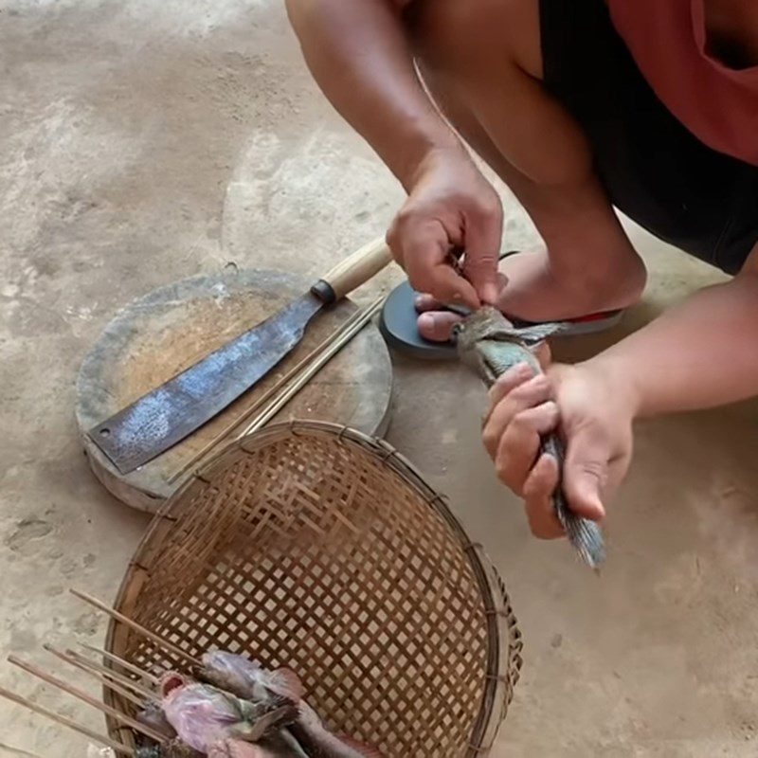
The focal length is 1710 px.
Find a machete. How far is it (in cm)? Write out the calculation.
Position in the image: (226, 369)
Edges: (110, 458), (388, 250)
Span in pixels = sqrt((388 - 110)^2 + (458 - 250)^2) = 347 px
Real span: about 37.0 cm
Distance = focal length * real span / span in pixels = 1710 * 37.0 / 347 = 182.3 cm
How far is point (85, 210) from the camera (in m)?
2.083
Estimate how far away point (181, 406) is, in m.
1.803
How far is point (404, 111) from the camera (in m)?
1.577
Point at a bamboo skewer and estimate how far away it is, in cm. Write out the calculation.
Position in the image: (263, 399)
Edges: (169, 482), (360, 312)
Span in pixels = sqrt((360 - 169)^2 + (482 - 312)^2) = 256 px
Real span: about 27.1 cm
Distance = focal length * real span / span in pixels = 1710 * 27.1 / 256 = 181.0 cm
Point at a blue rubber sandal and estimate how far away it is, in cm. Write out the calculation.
Position in the image: (426, 350)
Edges: (379, 325), (620, 321)
Span in pixels = sqrt((620 - 379)^2 + (325 - 321)^2) = 241 px
Real span: about 26.7 cm
Distance = focal length * real span / span in pixels = 1710 * 26.7 / 241 = 189.4 cm
